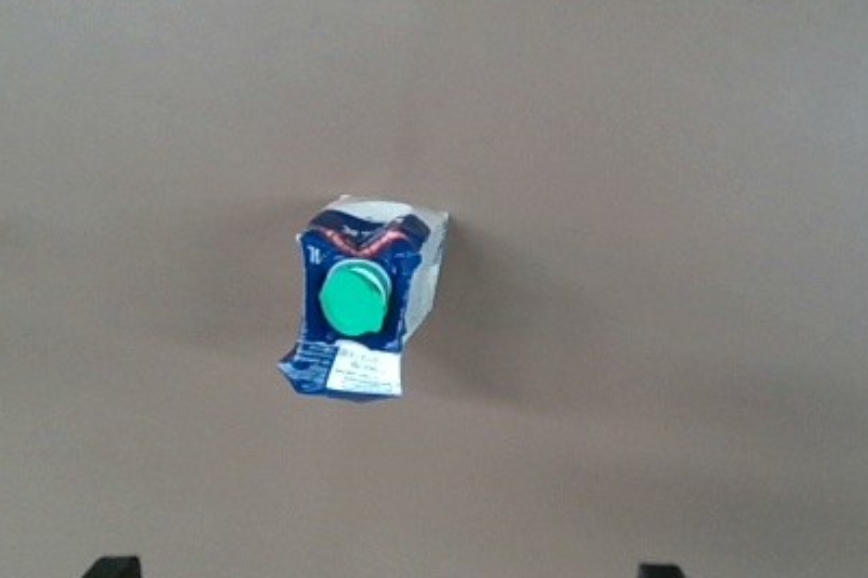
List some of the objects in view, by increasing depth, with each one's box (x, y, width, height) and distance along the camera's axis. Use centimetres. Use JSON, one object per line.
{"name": "teal plastic object", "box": [318, 260, 74, 78], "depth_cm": 38.5}
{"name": "blue milk carton", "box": [279, 197, 169, 203], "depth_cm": 38.7}

